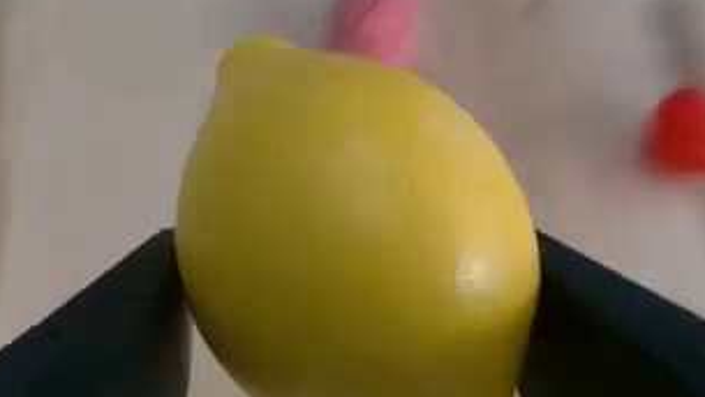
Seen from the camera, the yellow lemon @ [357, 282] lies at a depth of 3.0 inches.
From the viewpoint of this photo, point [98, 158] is 7.0 inches away.
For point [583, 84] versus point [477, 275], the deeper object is point [583, 84].
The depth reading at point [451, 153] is 3.2 inches.
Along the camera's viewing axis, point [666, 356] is 2.8 inches out.
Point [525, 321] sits 3.4 inches from the camera.
